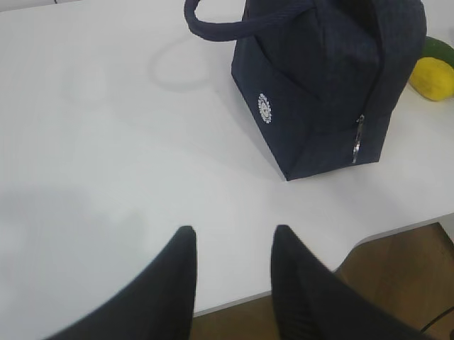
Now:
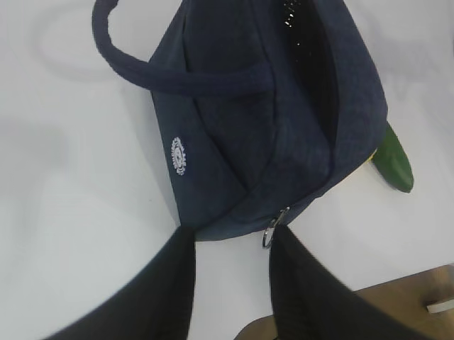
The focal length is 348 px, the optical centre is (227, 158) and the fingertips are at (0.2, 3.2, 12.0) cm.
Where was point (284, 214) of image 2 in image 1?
[363, 125]
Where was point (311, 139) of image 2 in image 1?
[356, 37]
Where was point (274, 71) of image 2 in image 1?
out of view
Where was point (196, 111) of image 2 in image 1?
[267, 60]
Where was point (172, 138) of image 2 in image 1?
[257, 97]
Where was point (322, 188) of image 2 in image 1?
[382, 81]
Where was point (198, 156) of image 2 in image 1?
[278, 96]
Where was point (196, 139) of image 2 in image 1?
[273, 82]
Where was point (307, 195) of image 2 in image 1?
[371, 93]
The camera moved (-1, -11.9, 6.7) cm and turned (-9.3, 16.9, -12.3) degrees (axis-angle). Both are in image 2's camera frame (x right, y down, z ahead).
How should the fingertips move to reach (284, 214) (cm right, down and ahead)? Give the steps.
Match in image 1: (363, 125)
Lens distortion: small
With the camera's turn undone = (363, 125) rotated by (9.3, -16.9, 12.3) degrees = (266, 89)
Parallax in y = 89 - 214 = -125 px
Pixels from centre = 89 - 158 = -69 px
Depth = (focal length × move down - pixels from centre × move ahead) / parallax = (348 × (-11.9) - (-69) × 6.7) / (-125) = (-4141.2 - (-462.3)) / (-125) = -3678.9 / (-125) = 29.4 cm
Right of the camera = (x - centre x) × depth / focal length = (284 - 227) × 29.4 / 348 = 4.8 cm
Down from the camera = (y - centre y) × depth / focal length = (214 - 158) × 29.4 / 348 = 4.7 cm
Offset = (right, down, depth) - fingertips = (4.8, 4.7, 29.4) - (0.2, 3.2, 12.0) = (4.6, 1.5, 17.4) cm
Between the fingers? no
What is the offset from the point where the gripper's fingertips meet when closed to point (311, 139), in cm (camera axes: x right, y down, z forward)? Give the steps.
Match in image 1: (356, 37)
Lens distortion: small
With the camera's turn undone = (356, 37) rotated by (9.3, -16.9, 12.3) degrees = (281, 1)
Parallax in y = 1 - 139 = -138 px
Pixels from centre = 1 - 158 = -157 px
Depth = (focal length × move down - pixels from centre × move ahead) / parallax = (348 × (-11.9) - (-157) × 6.7) / (-138) = (-4141.2 - (-1051.9)) / (-138) = -3089.3 / (-138) = 22.4 cm
Right of the camera = (x - centre x) × depth / focal length = (311 - 227) × 22.4 / 348 = 5.4 cm
Down from the camera = (y - centre y) × depth / focal length = (139 - 158) × 22.4 / 348 = -1.2 cm
Offset = (right, down, depth) - fingertips = (5.4, -1.2, 22.4) - (0.2, 3.2, 12.0) = (5.2, -4.4, 10.4) cm
Between the fingers? no
